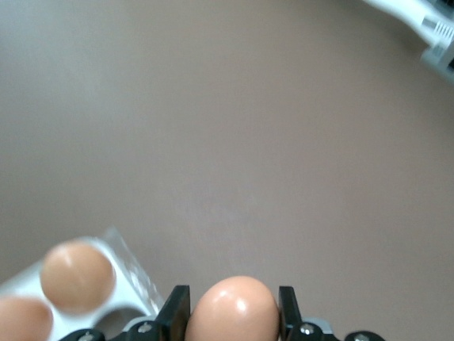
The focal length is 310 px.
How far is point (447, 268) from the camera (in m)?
0.276
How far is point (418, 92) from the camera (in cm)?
37.6
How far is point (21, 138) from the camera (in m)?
0.295
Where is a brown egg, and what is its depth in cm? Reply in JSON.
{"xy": [78, 279], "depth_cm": 18.6}
